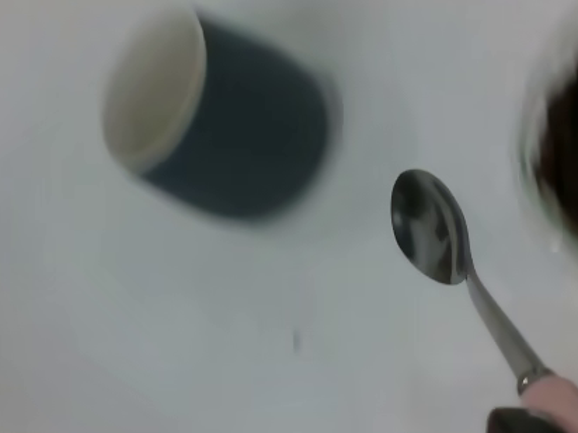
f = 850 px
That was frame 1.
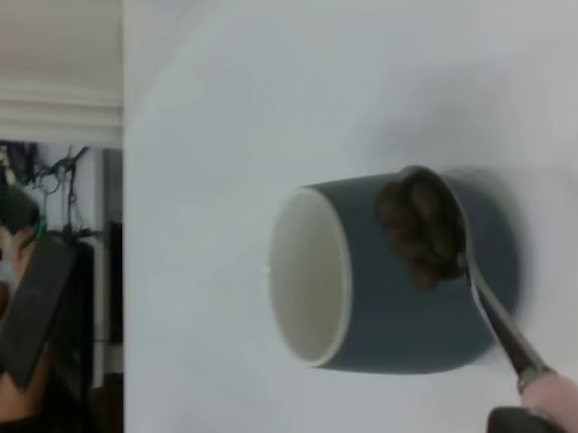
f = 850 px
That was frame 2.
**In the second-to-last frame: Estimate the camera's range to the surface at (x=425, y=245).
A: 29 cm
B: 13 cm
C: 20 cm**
C

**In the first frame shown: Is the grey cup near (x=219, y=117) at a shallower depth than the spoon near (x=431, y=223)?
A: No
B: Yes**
A

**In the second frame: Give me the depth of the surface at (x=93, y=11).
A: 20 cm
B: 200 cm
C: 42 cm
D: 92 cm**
D

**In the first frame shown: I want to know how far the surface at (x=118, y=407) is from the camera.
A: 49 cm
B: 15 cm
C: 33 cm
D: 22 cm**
A

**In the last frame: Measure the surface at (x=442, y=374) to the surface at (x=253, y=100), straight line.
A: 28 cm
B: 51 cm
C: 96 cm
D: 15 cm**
A

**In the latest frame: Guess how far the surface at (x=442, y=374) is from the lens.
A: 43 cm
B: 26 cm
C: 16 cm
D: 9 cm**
A

